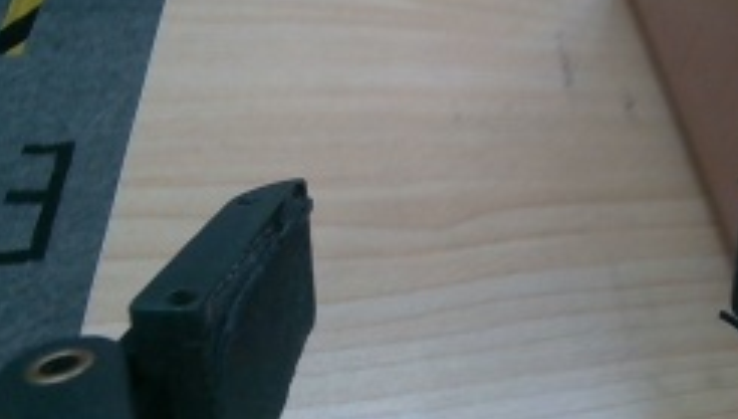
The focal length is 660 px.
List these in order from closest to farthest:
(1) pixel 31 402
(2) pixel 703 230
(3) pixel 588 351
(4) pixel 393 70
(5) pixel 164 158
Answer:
1. (1) pixel 31 402
2. (3) pixel 588 351
3. (2) pixel 703 230
4. (5) pixel 164 158
5. (4) pixel 393 70

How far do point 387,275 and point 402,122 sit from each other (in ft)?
0.195

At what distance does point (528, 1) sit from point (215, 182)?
0.145 meters

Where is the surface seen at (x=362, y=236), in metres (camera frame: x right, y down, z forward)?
(-0.001, 0.008, 0.199)

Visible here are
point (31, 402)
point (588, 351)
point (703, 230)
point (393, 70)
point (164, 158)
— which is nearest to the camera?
point (31, 402)

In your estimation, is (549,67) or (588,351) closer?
(588,351)

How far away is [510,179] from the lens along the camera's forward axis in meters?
0.210

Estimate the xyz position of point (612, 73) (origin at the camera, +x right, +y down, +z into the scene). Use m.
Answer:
(0.093, -0.051, 0.237)

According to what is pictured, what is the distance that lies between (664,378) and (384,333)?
0.078 metres

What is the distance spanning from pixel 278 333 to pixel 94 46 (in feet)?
3.778

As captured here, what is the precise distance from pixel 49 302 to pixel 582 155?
80.3 centimetres

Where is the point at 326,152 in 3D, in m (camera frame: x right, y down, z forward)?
(-0.013, -0.019, 0.218)

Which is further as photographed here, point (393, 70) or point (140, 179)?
point (393, 70)

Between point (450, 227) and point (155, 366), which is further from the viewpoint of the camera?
point (450, 227)

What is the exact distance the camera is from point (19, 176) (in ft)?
3.193

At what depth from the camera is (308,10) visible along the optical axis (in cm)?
25.7

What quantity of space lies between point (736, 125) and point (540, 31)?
92 mm

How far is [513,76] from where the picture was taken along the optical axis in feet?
0.773

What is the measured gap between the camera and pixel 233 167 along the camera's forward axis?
215 mm

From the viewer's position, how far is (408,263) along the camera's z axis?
19.3 cm

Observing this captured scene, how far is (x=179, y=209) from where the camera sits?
207mm

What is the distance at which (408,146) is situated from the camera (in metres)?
0.218

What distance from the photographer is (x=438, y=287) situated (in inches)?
7.42
